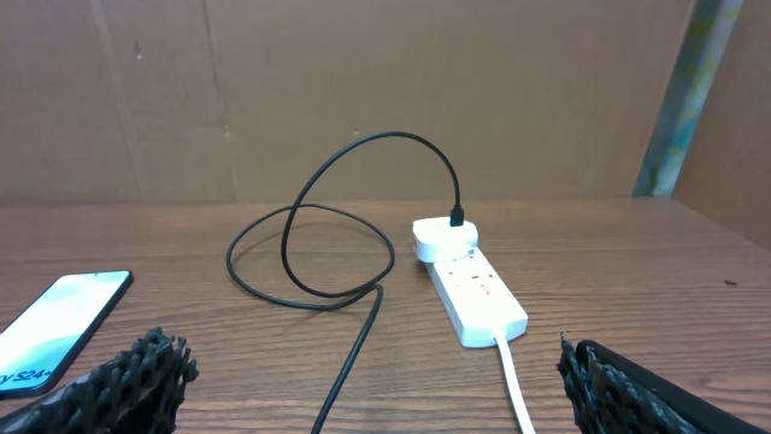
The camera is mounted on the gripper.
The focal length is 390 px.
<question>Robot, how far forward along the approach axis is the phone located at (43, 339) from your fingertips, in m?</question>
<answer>Looks like 0.187m.</answer>
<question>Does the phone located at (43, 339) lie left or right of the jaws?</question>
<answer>Left for the phone located at (43, 339).</answer>
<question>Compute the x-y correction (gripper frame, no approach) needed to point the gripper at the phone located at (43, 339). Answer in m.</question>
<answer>The gripper should go 0.295m to the left and 0.166m down.</answer>
